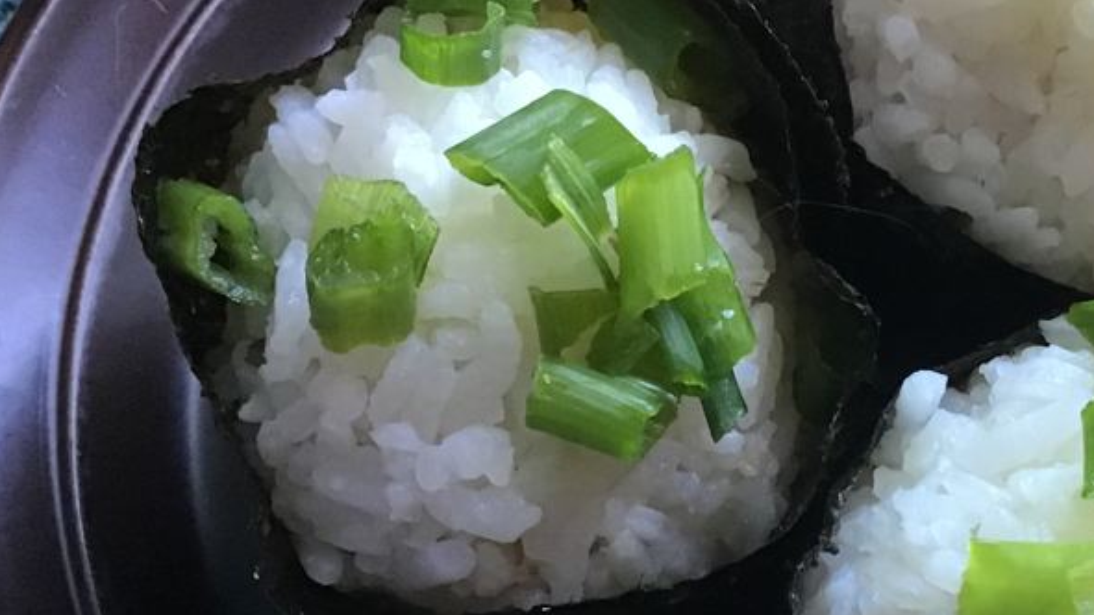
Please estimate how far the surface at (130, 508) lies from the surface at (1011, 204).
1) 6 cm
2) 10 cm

2) 10 cm

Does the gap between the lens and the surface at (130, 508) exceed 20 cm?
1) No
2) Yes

2) Yes

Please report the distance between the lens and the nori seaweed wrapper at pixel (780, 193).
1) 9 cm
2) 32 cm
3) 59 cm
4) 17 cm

2) 32 cm

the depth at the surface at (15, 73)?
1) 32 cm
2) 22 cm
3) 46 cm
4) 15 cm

1) 32 cm

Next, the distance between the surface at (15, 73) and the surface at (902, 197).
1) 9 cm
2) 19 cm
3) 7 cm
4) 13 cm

1) 9 cm

